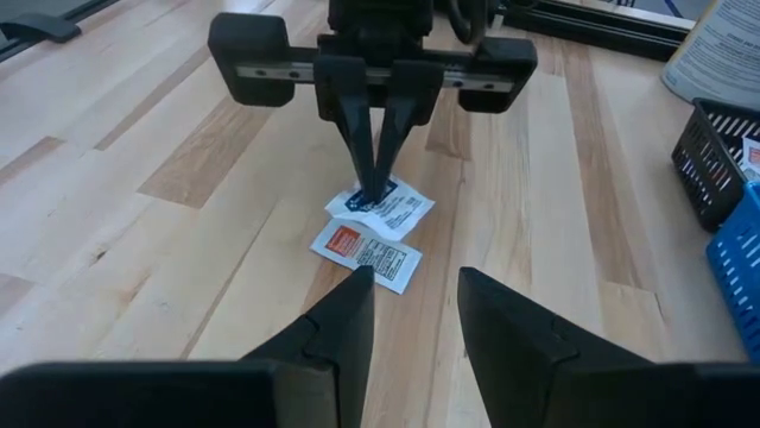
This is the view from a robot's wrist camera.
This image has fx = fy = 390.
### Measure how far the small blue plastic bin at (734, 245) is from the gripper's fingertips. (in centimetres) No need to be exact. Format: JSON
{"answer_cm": 26}

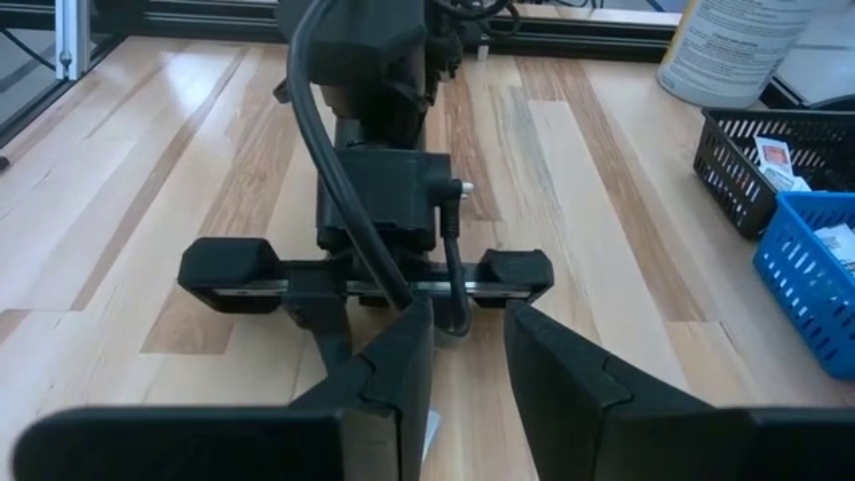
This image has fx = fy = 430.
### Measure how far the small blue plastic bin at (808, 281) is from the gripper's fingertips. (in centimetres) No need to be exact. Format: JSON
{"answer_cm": 26}

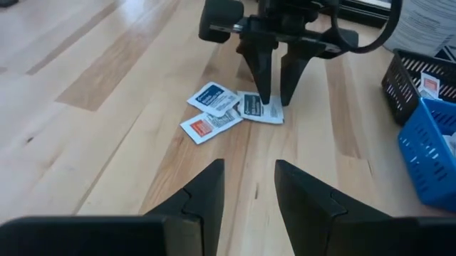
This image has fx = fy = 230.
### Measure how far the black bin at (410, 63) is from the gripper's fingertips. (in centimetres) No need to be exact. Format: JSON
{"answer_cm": 36}

